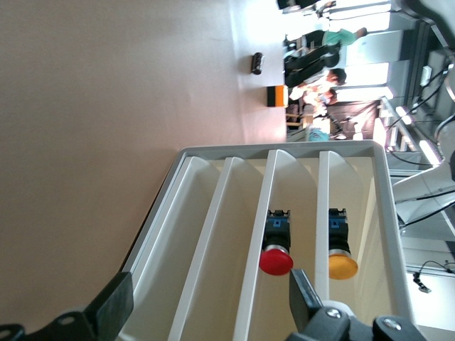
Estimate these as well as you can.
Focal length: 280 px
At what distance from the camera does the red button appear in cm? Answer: It's about 29.2 centimetres away.
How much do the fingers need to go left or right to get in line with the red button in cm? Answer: 5.9 centimetres to the right, more or less.
